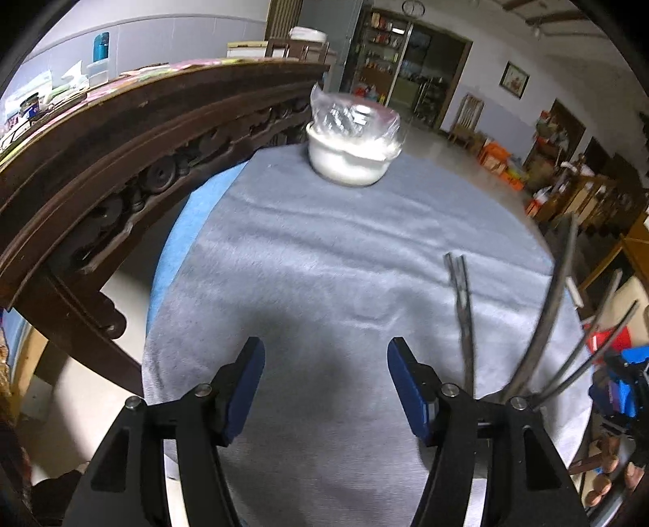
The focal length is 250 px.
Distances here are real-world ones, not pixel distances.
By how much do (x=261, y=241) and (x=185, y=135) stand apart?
20.8 cm

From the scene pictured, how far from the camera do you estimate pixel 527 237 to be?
521 mm

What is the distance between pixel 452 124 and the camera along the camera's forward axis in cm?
332.7

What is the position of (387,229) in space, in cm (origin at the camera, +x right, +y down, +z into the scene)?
(9.9, -7.8, 37.9)

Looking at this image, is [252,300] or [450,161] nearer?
[252,300]

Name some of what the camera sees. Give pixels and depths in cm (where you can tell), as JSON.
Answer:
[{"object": "white ceramic bowl", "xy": [349, 162], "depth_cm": 38.9}, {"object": "dark carved wooden sideboard", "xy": [122, 162]}, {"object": "crinkled clear plastic bag", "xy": [353, 116]}]

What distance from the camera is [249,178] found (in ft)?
1.287

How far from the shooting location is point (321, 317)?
0.261 meters

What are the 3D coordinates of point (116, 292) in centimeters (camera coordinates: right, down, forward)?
(-82.1, 5.5, 73.0)

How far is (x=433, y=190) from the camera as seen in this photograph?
517mm

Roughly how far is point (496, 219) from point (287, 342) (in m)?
0.606

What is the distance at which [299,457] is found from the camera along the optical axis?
0.168 m

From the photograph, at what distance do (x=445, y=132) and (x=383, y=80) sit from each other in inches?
56.32

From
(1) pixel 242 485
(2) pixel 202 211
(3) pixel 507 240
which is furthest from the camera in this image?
(3) pixel 507 240

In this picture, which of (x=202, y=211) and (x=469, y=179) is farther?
(x=469, y=179)

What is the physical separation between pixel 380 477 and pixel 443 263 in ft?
1.012

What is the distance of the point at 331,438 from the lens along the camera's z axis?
185mm

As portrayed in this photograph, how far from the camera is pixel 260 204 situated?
1.159 ft
